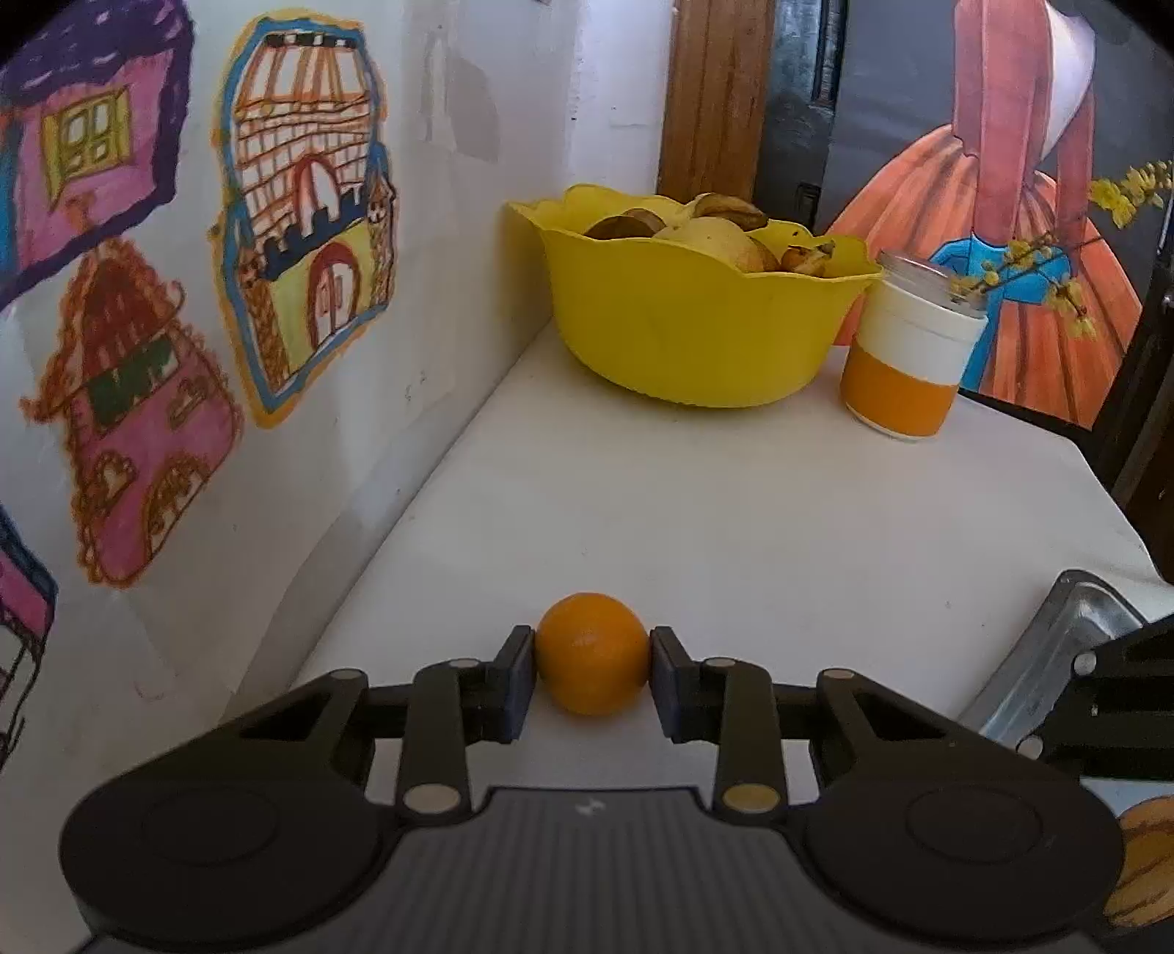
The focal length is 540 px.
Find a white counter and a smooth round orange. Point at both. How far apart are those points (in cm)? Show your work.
White counter: at (734, 528), depth: about 22.3 cm
Smooth round orange: at (592, 652), depth: about 13.2 cm
Difference in the image plane: about 6.6 cm
Depth difference = 22.3 - 13.2 = 9.1 cm
Total distance = sqrt(difference in the image plane^2 + depth difference^2) = sqrt(6.6^2 + 9.1^2) = 11.2 cm
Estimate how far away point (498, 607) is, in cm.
17.9
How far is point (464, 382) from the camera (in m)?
0.251
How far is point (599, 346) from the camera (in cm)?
27.6
